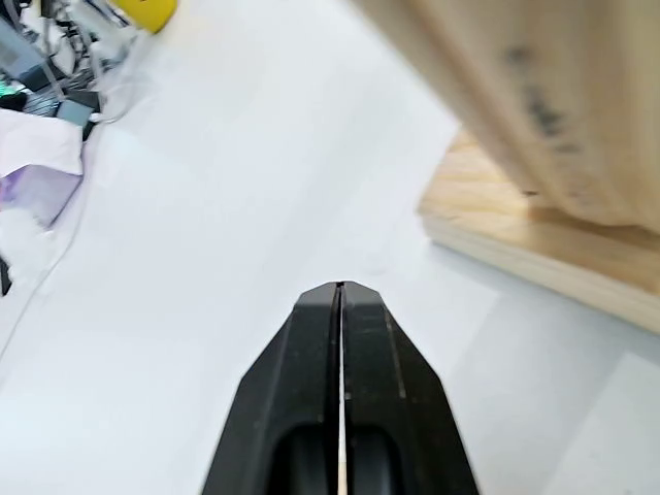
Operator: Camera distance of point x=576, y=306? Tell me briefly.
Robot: Around 0.103 meters.
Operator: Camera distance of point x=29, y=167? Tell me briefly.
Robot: Around 0.377 meters.
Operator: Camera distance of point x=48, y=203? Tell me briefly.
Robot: Around 0.414 meters.
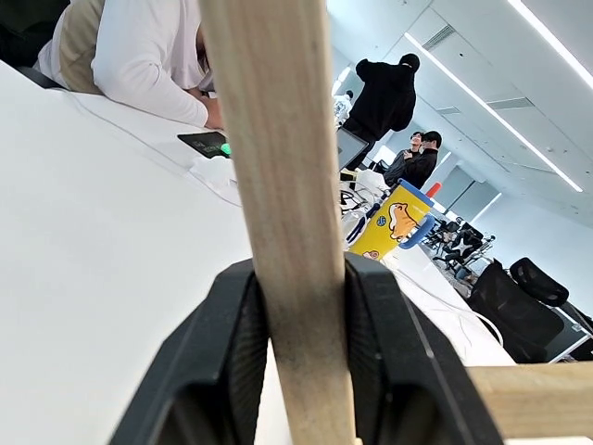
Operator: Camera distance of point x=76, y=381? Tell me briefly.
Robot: Around 0.163 meters.
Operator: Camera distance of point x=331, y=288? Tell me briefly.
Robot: Around 0.073 meters.
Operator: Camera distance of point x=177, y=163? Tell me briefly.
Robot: Around 0.484 meters.
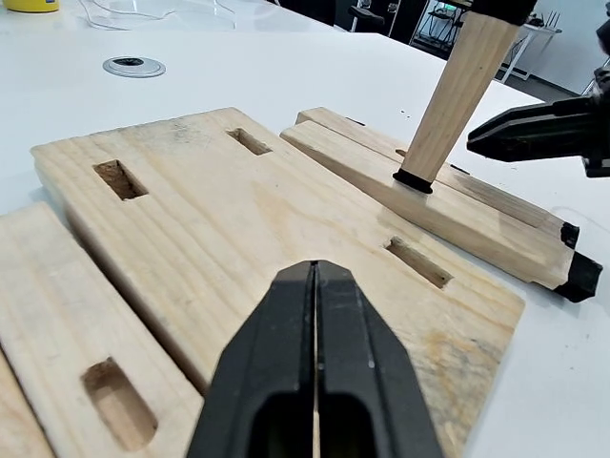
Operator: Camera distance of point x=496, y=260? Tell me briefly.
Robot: Around 0.189 meters.
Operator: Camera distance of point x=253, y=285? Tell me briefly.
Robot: Around 0.120 meters.
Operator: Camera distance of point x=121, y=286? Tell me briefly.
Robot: Around 0.115 meters.
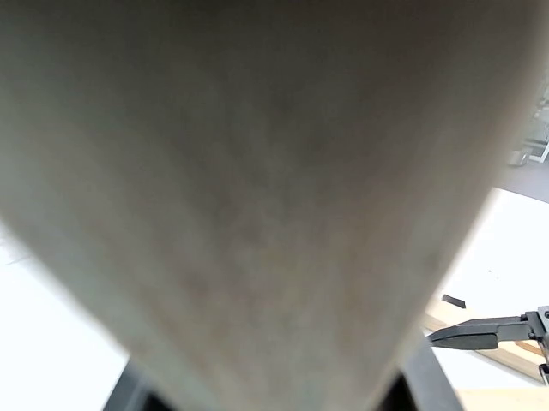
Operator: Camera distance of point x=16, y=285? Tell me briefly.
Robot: Around 0.297 meters.
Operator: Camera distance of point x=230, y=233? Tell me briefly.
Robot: Around 0.047 meters.
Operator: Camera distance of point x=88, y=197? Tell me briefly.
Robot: Around 0.045 meters.
